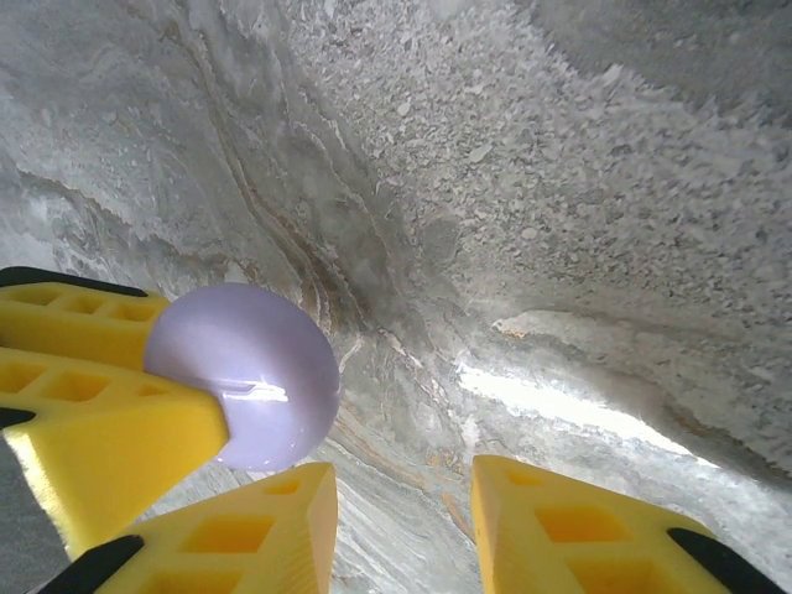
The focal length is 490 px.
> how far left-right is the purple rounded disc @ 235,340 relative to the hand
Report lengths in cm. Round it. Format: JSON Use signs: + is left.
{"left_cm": 4}
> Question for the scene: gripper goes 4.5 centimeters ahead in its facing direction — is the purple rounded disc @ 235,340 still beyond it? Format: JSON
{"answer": false}
